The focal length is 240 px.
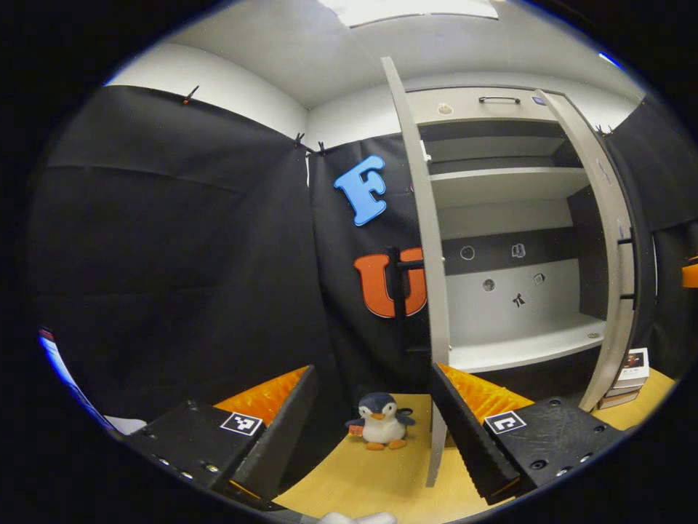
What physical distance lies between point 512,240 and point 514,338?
321 mm

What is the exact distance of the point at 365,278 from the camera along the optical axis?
1009 mm

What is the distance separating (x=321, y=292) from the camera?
107.0 cm

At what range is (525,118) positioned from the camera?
0.309m

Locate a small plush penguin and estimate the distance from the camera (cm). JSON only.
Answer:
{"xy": [380, 421], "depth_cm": 50.8}

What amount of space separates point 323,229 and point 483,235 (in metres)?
0.706

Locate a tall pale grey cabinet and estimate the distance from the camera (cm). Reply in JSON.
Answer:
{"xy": [512, 349], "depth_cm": 40.8}

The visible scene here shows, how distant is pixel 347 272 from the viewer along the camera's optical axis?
1040 millimetres

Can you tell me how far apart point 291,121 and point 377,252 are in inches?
50.26

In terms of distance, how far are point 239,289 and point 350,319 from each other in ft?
1.730

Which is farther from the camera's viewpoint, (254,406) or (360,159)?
(360,159)

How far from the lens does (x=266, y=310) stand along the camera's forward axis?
782 mm

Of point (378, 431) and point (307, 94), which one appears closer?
point (378, 431)

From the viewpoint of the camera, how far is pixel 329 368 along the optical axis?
38.75 inches

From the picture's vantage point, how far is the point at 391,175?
982 millimetres

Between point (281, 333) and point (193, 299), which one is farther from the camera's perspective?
point (281, 333)

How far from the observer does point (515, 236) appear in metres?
0.554

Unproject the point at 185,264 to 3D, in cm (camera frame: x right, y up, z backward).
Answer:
(-48.1, -0.7, -56.0)

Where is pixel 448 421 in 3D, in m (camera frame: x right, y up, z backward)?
(0.050, -0.097, -0.088)
